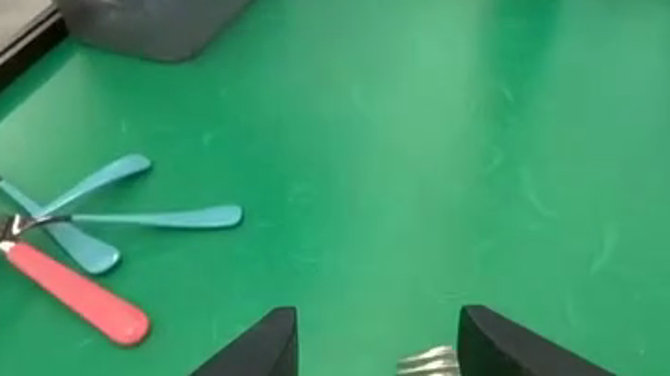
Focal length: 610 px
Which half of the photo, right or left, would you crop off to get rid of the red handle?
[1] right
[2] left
2
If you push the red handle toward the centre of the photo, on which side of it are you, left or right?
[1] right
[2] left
2
